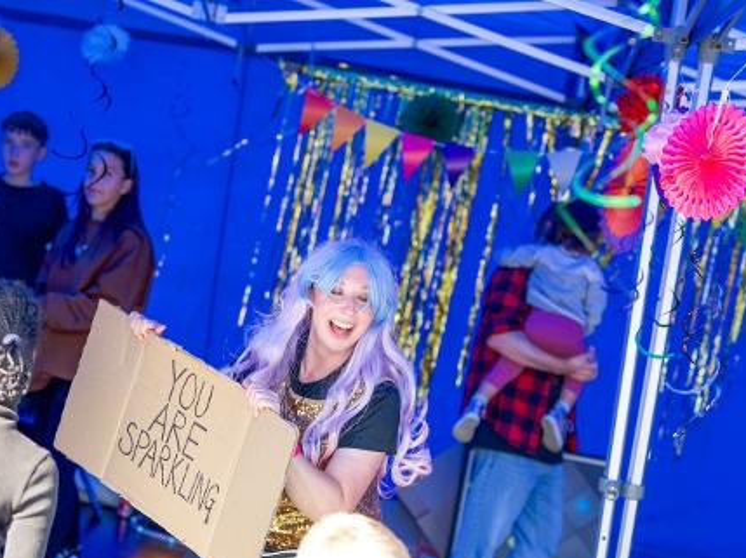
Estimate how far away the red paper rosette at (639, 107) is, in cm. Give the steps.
Edges: (630, 76), (630, 133)
Actual span ≈ 18.8 cm
Span in pixels = 133 - 76 = 57 px
Focal length ≈ 1500 px
Depth = focal length * actual span / span in pixels = 1500 * 18.8 / 57 = 494.7 cm
